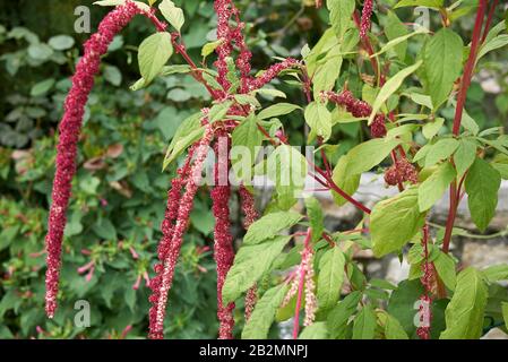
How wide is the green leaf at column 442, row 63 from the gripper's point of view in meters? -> 0.05 m
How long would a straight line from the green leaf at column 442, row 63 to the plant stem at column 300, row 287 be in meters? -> 0.38 m
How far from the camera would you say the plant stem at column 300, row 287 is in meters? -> 1.57 m
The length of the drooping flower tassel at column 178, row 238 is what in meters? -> 0.31 m
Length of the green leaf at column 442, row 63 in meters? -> 0.11 m
